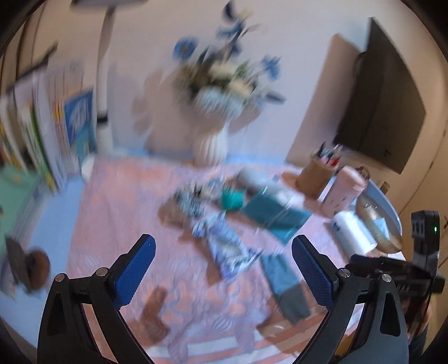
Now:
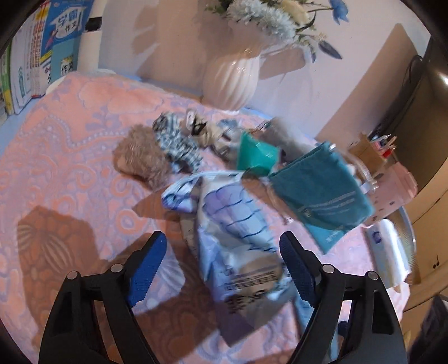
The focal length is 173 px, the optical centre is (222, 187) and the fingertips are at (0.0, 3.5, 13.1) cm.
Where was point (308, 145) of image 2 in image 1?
[264, 183]
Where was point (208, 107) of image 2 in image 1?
[200, 171]
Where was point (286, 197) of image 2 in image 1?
[255, 217]
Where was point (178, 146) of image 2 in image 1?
[191, 208]
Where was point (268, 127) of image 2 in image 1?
[237, 178]
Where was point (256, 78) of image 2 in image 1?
[226, 142]
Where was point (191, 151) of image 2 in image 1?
[198, 208]
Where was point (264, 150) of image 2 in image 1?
[234, 197]
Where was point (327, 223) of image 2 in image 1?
[284, 226]
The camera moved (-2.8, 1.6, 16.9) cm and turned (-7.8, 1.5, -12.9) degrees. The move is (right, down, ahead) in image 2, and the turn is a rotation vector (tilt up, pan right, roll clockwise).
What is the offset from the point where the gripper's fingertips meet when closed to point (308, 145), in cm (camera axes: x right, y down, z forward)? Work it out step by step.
In image 1: (264, 183)
Lens distortion: too large to triangulate
Depth ≈ 21.7 cm
Right of the camera ≈ 12.2 cm
Down from the camera ≈ -5.9 cm
Offset = (right, down, depth) - fingertips = (12.2, -5.9, 21.7) - (0.0, 3.5, 13.1) = (12.2, -9.4, 8.6) cm
Between the fingers? no
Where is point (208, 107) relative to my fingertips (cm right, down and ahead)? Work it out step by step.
In image 1: (200, 171)
Lens distortion: too large to triangulate
Depth ≈ 26.8 cm
Right of the camera ≈ -2.3 cm
Down from the camera ≈ -13.3 cm
Offset = (right, down, depth) - fingertips = (-2.3, -13.3, 26.8) - (0.0, 3.5, 13.1) = (-2.3, -16.8, 13.7) cm
Between the fingers? no
